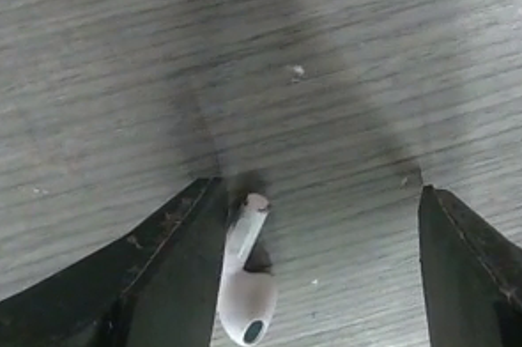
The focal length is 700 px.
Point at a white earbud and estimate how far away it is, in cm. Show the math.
Pixel: (248, 294)
Endpoints: (247, 195), (247, 346)
Size in the image = 346 - 195 = 151 px
Actual size ≈ 3.2 cm
Distance = focal length · actual size / size in the image = 700 · 3.2 / 151 = 14.8 cm
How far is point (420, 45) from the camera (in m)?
0.14
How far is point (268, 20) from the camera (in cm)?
13.7
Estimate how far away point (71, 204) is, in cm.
14.8
